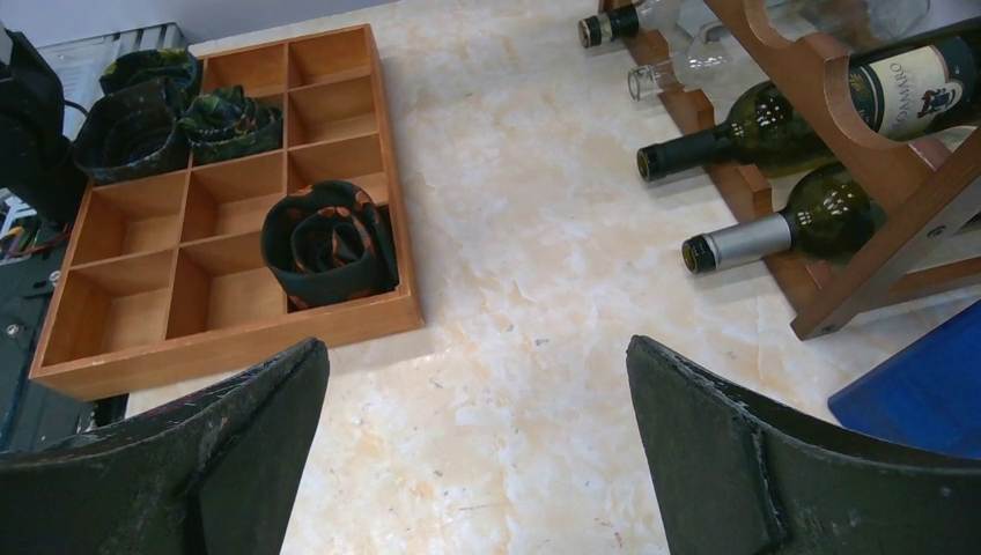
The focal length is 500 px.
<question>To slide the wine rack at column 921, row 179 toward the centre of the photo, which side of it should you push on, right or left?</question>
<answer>right</answer>
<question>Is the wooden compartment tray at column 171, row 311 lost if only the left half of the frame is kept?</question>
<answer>no</answer>
